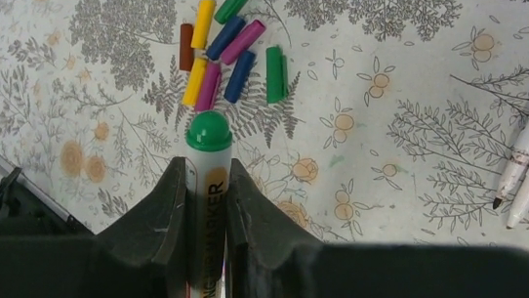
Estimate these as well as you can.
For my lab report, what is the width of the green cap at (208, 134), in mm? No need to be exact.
~11mm
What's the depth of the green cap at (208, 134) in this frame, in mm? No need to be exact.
~111mm
